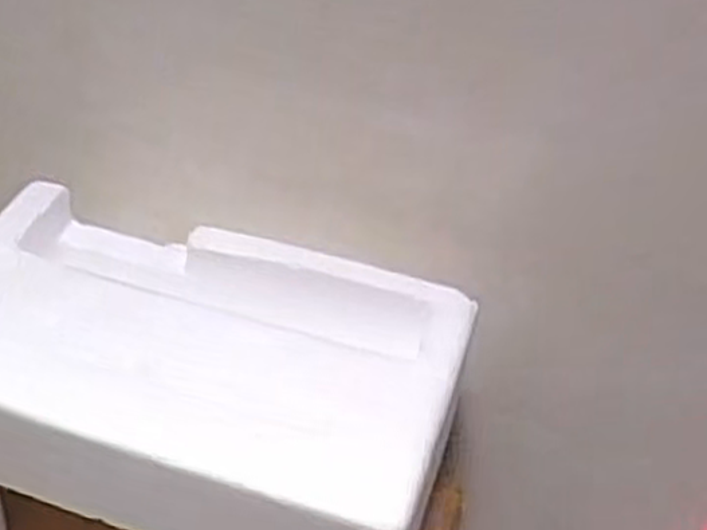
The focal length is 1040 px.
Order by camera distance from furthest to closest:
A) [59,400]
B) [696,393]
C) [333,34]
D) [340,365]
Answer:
[696,393] → [333,34] → [340,365] → [59,400]

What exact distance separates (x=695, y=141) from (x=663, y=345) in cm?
19.5

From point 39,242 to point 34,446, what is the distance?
6.55 inches

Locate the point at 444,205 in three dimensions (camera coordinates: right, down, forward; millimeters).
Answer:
(62, -40, 729)

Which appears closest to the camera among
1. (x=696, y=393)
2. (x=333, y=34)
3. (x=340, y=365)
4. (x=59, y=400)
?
(x=59, y=400)

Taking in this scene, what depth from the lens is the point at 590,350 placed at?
0.832 metres

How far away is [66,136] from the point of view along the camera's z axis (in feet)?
2.758

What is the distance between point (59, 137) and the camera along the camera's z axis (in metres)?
0.848

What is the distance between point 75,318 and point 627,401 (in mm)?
464

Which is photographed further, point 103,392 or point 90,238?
point 90,238

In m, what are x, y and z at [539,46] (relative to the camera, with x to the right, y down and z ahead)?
(0.139, -0.165, 0.818)

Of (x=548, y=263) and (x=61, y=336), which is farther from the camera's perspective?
(x=548, y=263)

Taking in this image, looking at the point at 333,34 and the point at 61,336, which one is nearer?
the point at 61,336

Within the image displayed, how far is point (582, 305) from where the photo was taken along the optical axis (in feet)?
2.621

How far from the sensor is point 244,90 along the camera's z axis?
2.716 ft

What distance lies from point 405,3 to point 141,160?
0.878 ft

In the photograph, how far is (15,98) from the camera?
0.809 metres

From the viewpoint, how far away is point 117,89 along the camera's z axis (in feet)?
2.606

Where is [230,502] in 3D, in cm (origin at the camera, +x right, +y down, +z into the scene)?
(-7.0, 13.5, 57.9)

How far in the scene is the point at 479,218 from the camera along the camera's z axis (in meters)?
0.734

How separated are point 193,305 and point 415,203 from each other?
173 millimetres

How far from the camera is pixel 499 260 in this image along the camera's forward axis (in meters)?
0.767

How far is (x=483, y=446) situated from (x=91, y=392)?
15.71 inches
